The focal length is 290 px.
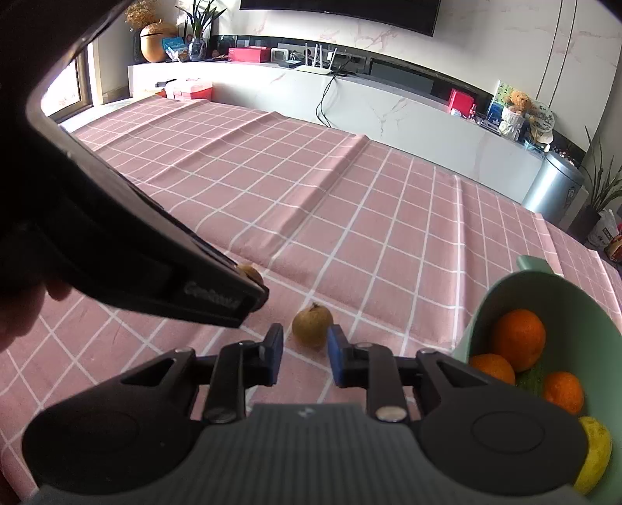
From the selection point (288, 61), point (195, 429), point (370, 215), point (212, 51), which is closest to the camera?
point (195, 429)

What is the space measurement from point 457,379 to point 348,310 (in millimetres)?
138

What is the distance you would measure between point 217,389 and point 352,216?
0.812 ft

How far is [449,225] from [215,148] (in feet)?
1.045

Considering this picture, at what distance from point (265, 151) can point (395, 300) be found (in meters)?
0.268

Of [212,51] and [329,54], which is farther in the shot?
[212,51]

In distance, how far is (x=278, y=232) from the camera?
10.02 inches

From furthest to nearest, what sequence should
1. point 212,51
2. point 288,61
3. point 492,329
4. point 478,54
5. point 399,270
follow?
point 212,51 > point 288,61 > point 478,54 > point 399,270 > point 492,329

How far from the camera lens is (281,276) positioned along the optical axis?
225mm

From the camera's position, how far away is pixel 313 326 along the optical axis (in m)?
0.175

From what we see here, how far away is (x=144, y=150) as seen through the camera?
0.352m

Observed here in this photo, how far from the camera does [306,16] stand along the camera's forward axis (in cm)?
131.9

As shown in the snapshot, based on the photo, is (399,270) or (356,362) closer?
(356,362)

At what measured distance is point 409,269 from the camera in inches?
9.79

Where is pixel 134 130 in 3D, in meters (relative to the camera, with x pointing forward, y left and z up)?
(0.405, 0.299, 0.229)

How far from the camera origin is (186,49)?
1.557m

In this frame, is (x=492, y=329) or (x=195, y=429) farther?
(x=492, y=329)

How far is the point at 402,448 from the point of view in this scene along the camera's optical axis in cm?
4.4

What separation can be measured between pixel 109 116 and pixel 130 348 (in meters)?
0.570

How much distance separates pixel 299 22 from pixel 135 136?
1.635 meters

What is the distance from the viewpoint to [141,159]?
333mm

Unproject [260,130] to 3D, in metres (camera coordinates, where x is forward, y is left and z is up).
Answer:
(0.424, 0.073, 0.207)

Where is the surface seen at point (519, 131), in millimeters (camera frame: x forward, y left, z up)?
(1197, -1200, 739)
